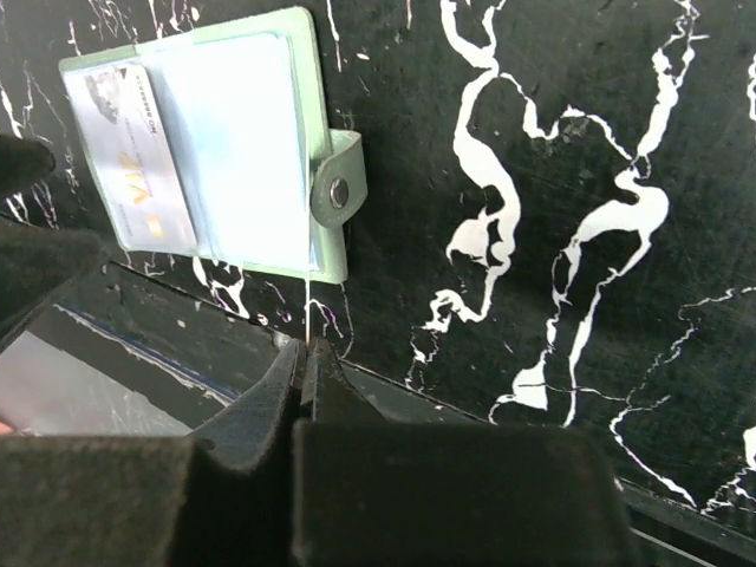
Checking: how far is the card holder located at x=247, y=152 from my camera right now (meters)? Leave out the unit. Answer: 0.208
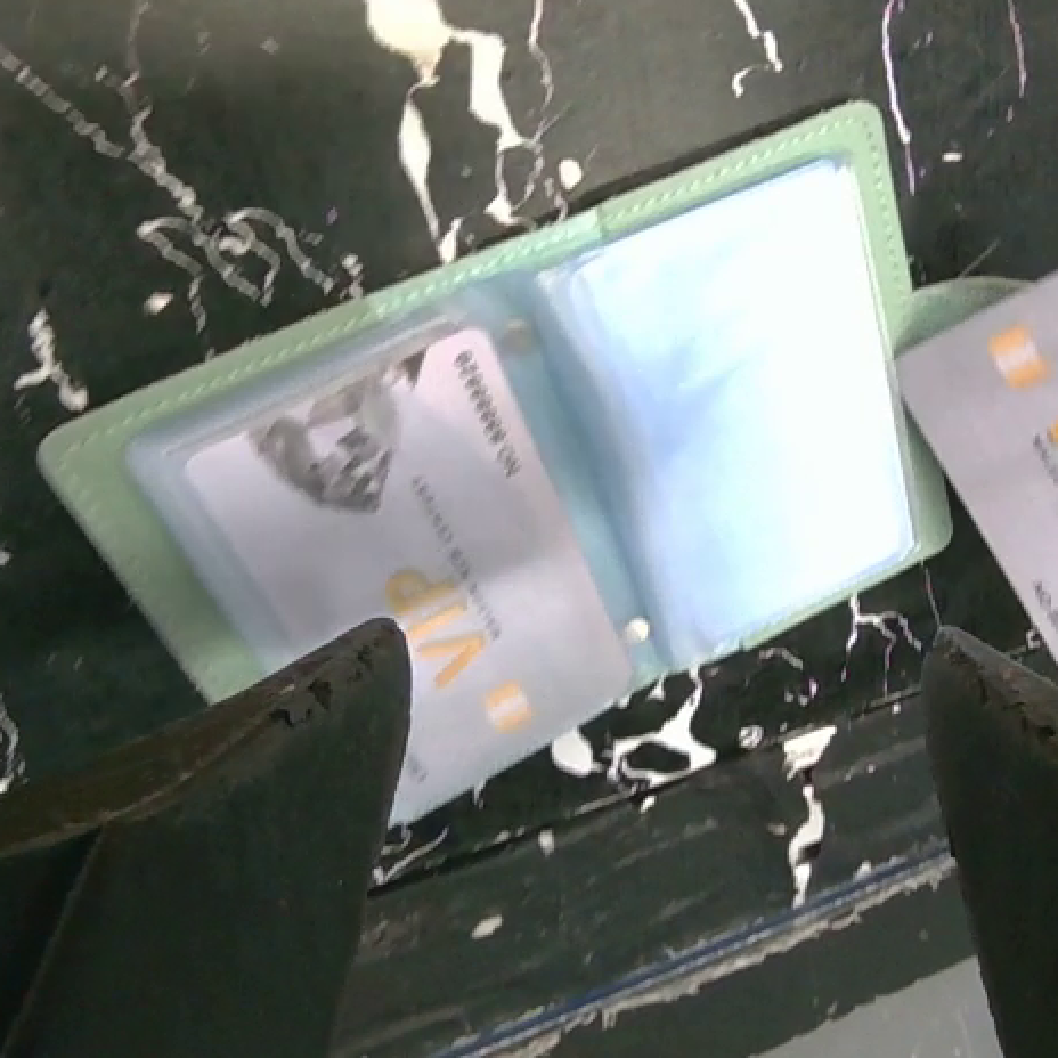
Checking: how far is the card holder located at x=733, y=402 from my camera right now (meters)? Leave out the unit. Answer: 0.194
